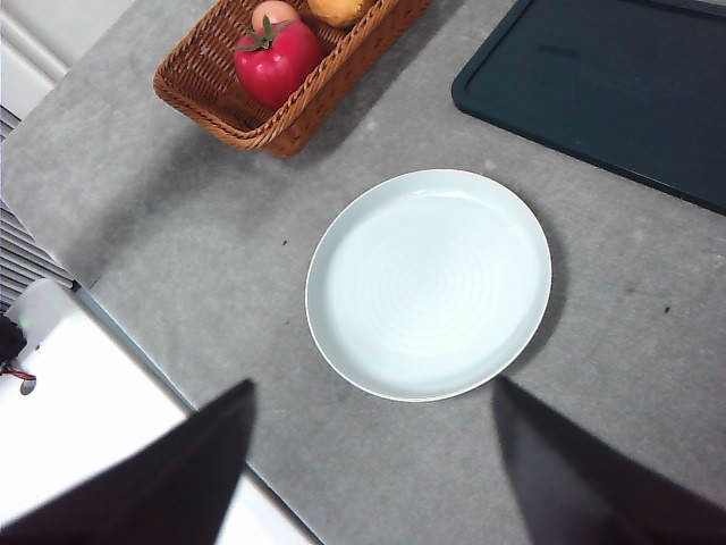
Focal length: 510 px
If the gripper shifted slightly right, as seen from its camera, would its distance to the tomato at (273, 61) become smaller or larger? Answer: larger
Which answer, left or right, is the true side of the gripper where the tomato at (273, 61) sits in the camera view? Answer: left
